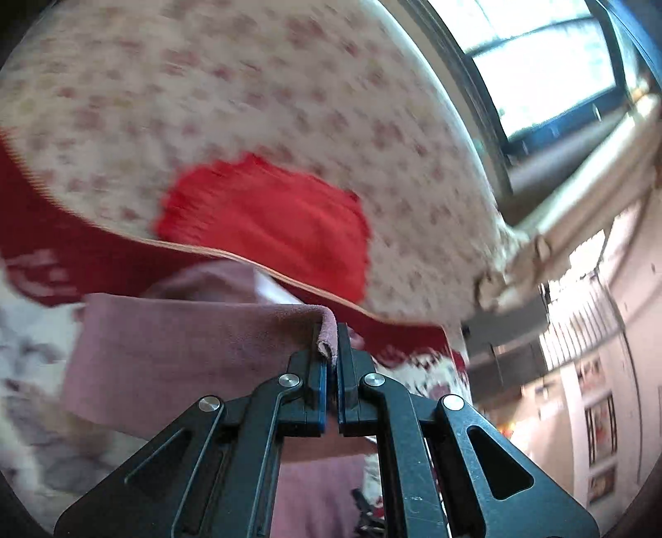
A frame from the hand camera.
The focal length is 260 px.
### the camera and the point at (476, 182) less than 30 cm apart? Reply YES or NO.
NO

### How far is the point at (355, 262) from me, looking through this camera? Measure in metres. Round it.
Close to 0.44 m.

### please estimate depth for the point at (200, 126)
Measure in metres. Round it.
The depth is 0.31 m.

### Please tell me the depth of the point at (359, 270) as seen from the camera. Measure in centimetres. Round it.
46 cm from the camera.

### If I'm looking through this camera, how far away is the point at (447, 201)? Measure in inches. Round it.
Depth: 22 in.

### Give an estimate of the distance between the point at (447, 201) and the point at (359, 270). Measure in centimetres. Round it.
Around 32 cm, point to point.

